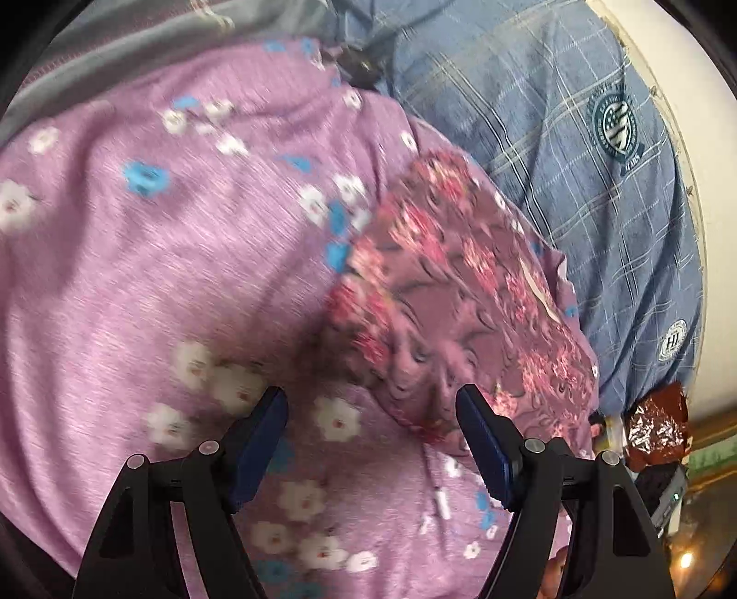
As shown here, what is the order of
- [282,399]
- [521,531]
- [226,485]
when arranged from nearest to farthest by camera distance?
1. [521,531]
2. [226,485]
3. [282,399]

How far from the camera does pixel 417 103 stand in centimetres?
31.1

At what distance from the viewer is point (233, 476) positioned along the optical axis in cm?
6.2

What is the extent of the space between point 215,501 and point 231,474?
0.013 meters

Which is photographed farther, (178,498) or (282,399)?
(282,399)

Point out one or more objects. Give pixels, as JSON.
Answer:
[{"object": "lilac flowered cloth", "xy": [161, 258]}, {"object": "blue plaid cover", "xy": [576, 138]}, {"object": "lilac floral sheet", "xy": [138, 277]}, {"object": "white wall", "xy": [682, 92]}]

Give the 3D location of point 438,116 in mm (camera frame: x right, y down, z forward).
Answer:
(96, -277, 318)

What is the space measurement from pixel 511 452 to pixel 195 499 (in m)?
0.085

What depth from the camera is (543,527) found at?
0.127 ft

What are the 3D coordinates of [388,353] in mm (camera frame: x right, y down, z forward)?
(9, 20, 139)

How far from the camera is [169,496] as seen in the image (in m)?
0.054

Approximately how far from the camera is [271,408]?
0.091 metres

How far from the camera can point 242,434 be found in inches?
3.00

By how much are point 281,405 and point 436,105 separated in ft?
1.325

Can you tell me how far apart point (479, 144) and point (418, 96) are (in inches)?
4.43

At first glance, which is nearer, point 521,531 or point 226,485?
point 521,531

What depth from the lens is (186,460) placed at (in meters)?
0.061

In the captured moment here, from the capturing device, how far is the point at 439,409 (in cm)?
13.9
